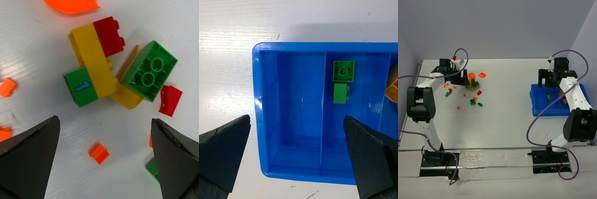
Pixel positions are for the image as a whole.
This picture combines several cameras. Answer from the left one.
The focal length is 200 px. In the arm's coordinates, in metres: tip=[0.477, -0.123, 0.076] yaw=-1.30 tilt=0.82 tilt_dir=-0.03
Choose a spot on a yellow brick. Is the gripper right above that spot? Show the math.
Yellow brick: pixel (93, 58)
Going straight down, the gripper lands at: (88, 108)
Error right in the picture ≈ -0.002 m
Error up in the picture ≈ 0.048 m
Picture right, in the arm's axes = (cos(yaw), sin(yaw)) = (cos(-1.30), sin(-1.30)) = (0.267, -0.964)
Picture up, in the arm's axes = (-sin(yaw), cos(yaw)) = (0.964, 0.267)
Move = error right * picture right + error up * picture up = -0.002 * (0.267, -0.964) + 0.048 * (0.964, 0.267) = (0.046, 0.015) m
Target = tip + move = (0.477, -0.123) + (0.046, 0.015) = (0.523, -0.108) m
Distance to move = sqrt(0.046^2 + 0.015^2) = 0.048 m
Lined up (within 0.02 m)? 0.048 >= 0.02, so no
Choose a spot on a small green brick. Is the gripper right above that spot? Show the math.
Small green brick: pixel (81, 87)
Going straight down, the gripper lands at: (88, 108)
Error right in the picture ≈ -0.012 m
Error up in the picture ≈ 0.023 m
Picture right, in the arm's axes = (cos(yaw), sin(yaw)) = (cos(-1.30), sin(-1.30)) = (0.267, -0.964)
Picture up, in the arm's axes = (-sin(yaw), cos(yaw)) = (0.964, 0.267)
Move = error right * picture right + error up * picture up = -0.012 * (0.267, -0.964) + 0.023 * (0.964, 0.267) = (0.019, 0.018) m
Target = tip + move = (0.477, -0.123) + (0.019, 0.018) = (0.496, -0.105) m
Distance to move = sqrt(0.019^2 + 0.018^2) = 0.026 m
Lined up (within 0.02 m)? 0.026 >= 0.02, so no
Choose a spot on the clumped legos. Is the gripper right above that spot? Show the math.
Clumped legos: pixel (103, 70)
Going straight down, the gripper lands at: (88, 108)
Error right in the picture ≈ 0.008 m
Error up in the picture ≈ 0.038 m
Picture right, in the arm's axes = (cos(yaw), sin(yaw)) = (cos(-1.30), sin(-1.30)) = (0.267, -0.964)
Picture up, in the arm's axes = (-sin(yaw), cos(yaw)) = (0.964, 0.267)
Move = error right * picture right + error up * picture up = 0.008 * (0.267, -0.964) + 0.038 * (0.964, 0.267) = (0.039, 0.002) m
Target = tip + move = (0.477, -0.123) + (0.039, 0.002) = (0.516, -0.121) m
Distance to move = sqrt(0.039^2 + 0.002^2) = 0.039 m
Lined up (within 0.02 m)? 0.039 >= 0.02, so no
